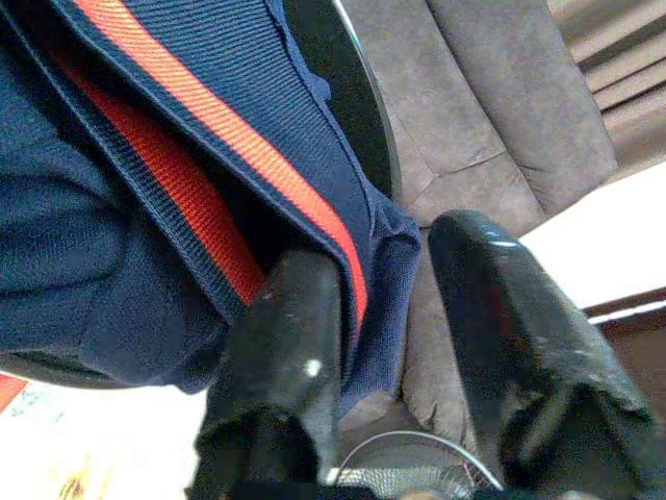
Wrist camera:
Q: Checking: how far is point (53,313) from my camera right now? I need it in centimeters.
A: 8.6
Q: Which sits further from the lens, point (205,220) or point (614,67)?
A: point (614,67)
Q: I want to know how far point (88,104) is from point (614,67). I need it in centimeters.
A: 119.5
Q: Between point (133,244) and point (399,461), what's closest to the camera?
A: point (133,244)
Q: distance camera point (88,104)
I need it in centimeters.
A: 7.7
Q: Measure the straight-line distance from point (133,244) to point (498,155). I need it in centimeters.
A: 101.0
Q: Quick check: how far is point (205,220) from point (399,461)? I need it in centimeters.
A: 79.7
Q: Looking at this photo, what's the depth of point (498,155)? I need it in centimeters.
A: 97.8
